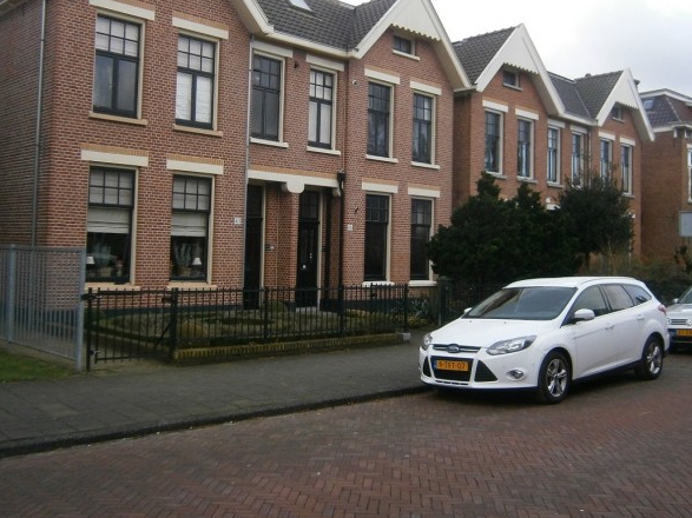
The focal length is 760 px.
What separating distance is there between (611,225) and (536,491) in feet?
61.2

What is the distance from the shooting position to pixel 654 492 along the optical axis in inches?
246

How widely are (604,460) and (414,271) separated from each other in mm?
16618

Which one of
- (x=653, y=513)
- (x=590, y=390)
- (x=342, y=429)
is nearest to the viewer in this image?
(x=653, y=513)

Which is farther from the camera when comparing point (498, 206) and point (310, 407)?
point (498, 206)

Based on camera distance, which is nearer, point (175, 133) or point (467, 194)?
point (175, 133)

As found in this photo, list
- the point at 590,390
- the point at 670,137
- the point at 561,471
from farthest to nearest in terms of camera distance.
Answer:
the point at 670,137 → the point at 590,390 → the point at 561,471

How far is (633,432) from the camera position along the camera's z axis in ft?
27.7

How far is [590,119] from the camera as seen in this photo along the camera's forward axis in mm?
29949

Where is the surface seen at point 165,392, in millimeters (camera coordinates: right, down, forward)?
(-2390, 1769, 10133)

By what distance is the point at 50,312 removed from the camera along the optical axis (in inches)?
461

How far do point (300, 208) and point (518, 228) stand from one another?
6.09m

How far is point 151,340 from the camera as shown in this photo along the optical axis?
12672mm

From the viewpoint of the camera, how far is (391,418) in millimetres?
9301

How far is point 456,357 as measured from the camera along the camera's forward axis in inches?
396

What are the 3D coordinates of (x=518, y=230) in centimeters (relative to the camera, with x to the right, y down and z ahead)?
(419, -71, 1839)

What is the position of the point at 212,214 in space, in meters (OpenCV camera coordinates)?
(-3.22, -1.07, 18.28)

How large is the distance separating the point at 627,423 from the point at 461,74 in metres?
16.9

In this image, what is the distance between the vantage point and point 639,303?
12.2m

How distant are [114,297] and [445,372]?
236 inches

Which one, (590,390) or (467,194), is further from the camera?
(467,194)

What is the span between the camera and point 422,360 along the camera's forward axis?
10.6m

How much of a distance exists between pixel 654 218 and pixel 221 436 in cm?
3367
